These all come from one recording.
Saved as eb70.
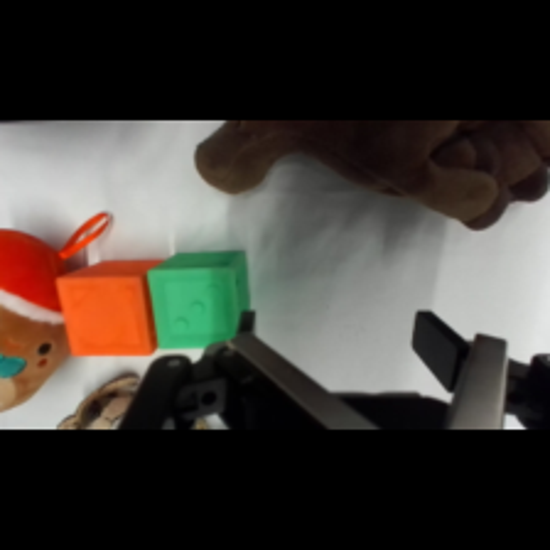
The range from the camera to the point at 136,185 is 8 inches.
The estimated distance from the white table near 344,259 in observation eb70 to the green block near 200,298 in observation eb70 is 4 inches.
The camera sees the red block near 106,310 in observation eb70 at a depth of 7 inches.
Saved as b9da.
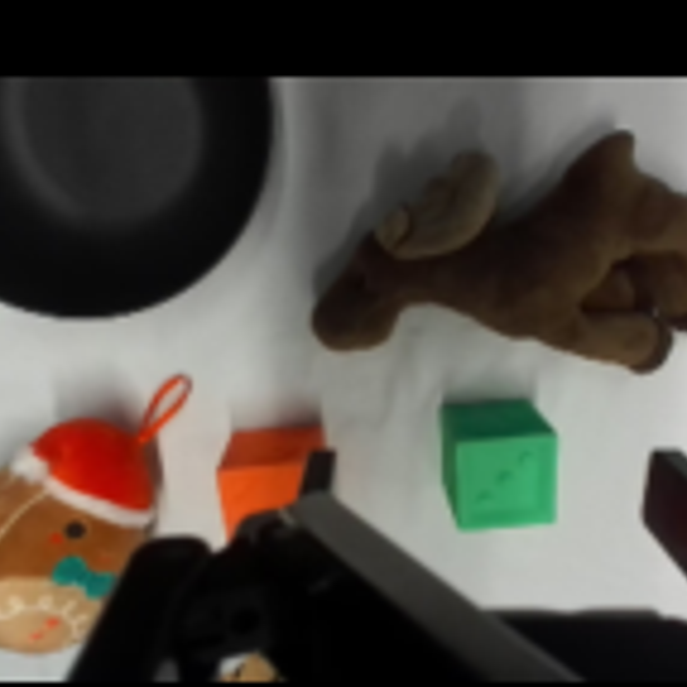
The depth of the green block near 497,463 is 12 inches.
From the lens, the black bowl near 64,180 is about 12 inches away.
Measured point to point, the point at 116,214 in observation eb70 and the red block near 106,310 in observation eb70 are 3 inches apart.
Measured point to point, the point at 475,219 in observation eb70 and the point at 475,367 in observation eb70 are 5 inches apart.
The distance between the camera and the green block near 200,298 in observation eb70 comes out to 7 inches.
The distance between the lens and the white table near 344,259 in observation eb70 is 9 inches.
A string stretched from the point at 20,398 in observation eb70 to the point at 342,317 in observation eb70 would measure 9 inches.
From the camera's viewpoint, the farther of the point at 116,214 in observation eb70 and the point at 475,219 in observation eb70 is the point at 116,214 in observation eb70.
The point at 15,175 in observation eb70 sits 8 inches from the camera.
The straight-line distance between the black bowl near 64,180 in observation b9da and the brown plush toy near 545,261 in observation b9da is 10 inches.
